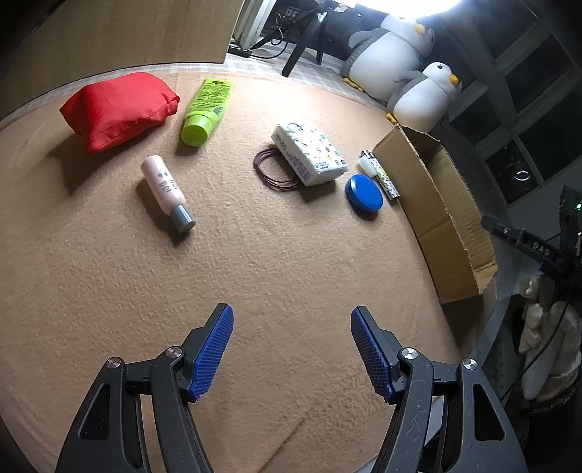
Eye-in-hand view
By what amount is the point at <186, 72> deeper than the point at <322, 438>? Use mm. A rough figure will do.
approx. 93 mm

please estimate depth for the point at <244, 179>
Use mm. A rough figure will do.
approx. 201 mm

What's the depth to the point at <443, 329>? Use mm. A rough figure will do.
approx. 244 mm

What's the as-the-crow-flies distance from the point at <244, 179> to the point at <443, 329>? Use mm. A rough figure will do.
approx. 314 mm

For this photo, is the point at <246, 229> or the point at <299, 187> closer to the camera?
the point at <246, 229>

please estimate depth for the point at <327, 260>
Use mm. A rough figure will do.
approx. 205 mm

How far are the point at <186, 72> and the point at <299, 187> from each other? Use mm. A rough figure will do.
approx. 261 mm

